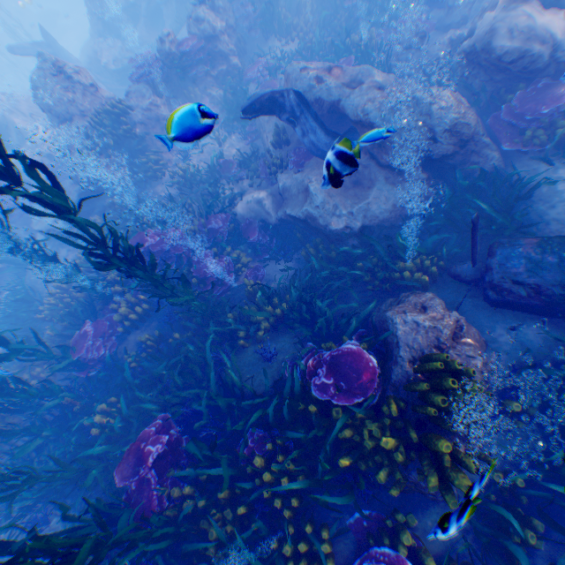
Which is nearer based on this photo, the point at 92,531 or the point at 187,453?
the point at 92,531

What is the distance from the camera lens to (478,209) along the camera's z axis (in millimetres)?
6453

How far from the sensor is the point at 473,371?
3.85 meters

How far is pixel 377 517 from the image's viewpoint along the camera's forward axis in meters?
4.27

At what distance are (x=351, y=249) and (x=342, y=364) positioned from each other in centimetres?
386

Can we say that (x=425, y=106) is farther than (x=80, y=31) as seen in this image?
No

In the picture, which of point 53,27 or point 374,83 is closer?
point 374,83

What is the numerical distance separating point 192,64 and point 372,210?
364 inches

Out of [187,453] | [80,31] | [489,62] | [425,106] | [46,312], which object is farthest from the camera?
[80,31]

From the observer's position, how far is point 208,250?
8.66 metres

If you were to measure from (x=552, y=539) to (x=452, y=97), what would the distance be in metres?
7.90

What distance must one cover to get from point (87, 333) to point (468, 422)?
29.6 feet

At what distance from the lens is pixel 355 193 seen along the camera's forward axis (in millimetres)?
7840

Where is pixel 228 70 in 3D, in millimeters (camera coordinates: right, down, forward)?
(-2248, -8790, 11695)

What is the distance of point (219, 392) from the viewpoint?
6.23 meters

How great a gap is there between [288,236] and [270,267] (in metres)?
1.20

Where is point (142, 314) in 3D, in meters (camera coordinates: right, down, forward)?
(-4.19, 0.97, 8.47)

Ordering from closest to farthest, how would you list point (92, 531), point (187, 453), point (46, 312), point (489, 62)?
point (92, 531) < point (187, 453) < point (489, 62) < point (46, 312)

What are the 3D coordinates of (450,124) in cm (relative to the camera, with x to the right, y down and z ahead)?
(376, -355, 632)

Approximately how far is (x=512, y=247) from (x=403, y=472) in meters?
4.29

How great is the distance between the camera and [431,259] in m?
6.29

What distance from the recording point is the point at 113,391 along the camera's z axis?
7508 mm

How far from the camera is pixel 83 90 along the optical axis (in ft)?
34.0
